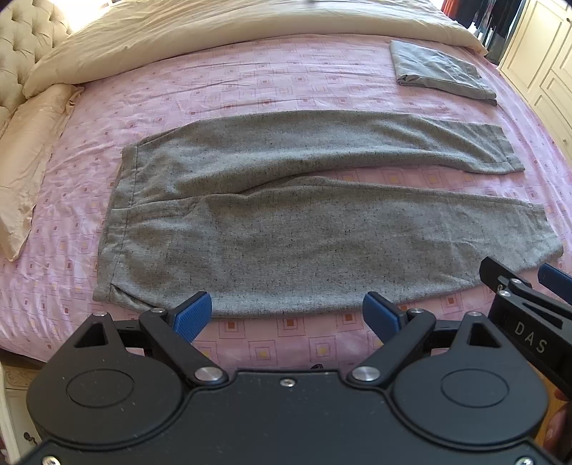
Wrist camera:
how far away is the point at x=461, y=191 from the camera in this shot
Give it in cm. 39.5 centimetres.
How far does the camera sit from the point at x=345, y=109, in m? Roughly 0.484 metres.
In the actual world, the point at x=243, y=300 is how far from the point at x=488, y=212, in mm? Approximately 433 millimetres.
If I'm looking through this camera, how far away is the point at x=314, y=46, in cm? Roughly 60.4 centimetres from the viewpoint.
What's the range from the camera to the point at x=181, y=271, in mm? I'd say 342 millimetres.
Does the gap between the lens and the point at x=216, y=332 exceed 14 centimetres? Yes
